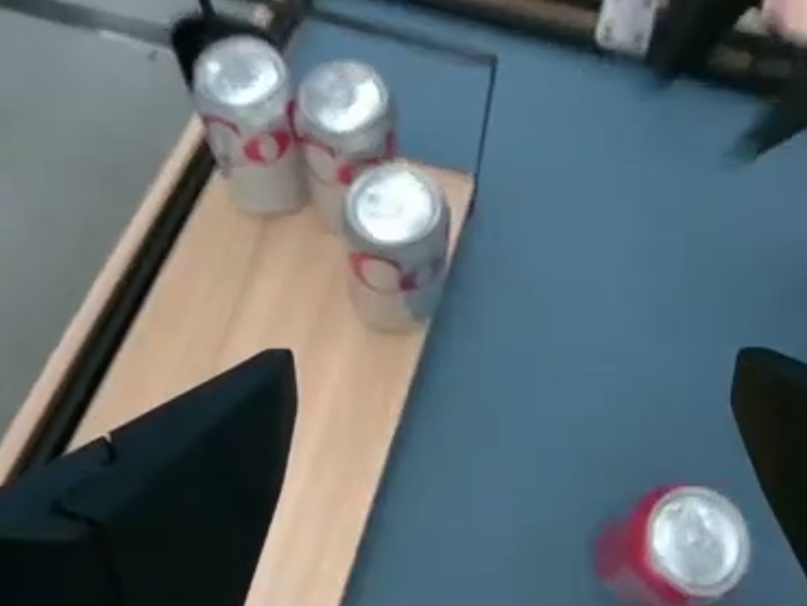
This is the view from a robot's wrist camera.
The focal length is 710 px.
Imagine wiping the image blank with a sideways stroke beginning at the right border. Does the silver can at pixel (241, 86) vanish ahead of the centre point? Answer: No.
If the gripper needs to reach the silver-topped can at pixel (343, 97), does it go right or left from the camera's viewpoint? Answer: Left.
